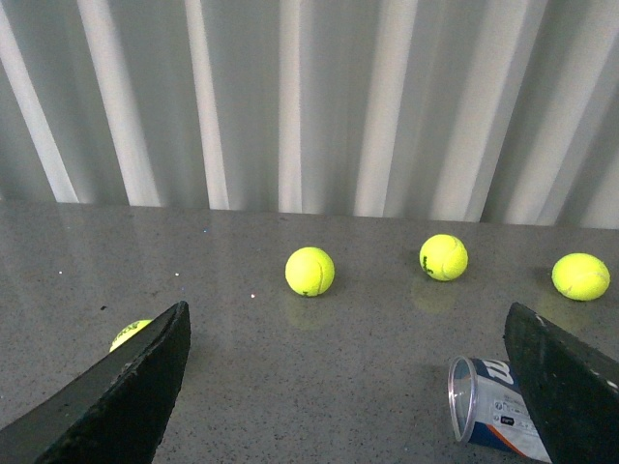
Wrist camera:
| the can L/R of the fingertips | Right |
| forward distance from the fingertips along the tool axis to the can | 13.0cm |
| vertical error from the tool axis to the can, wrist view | Down 22.7cm |
